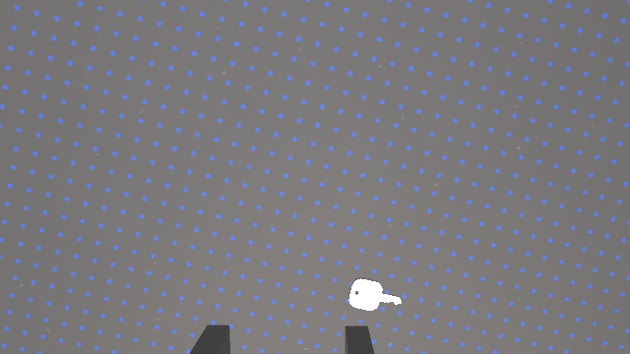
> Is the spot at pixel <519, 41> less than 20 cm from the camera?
no
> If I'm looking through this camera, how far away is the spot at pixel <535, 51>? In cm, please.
Somewhere near 28.9 cm.
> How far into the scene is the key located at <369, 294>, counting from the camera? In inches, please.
I'd say 12.1 in.
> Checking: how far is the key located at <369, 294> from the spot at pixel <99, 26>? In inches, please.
Approximately 12.8 in.
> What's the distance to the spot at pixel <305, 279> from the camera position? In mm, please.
308 mm or so.
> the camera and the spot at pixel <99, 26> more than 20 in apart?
no
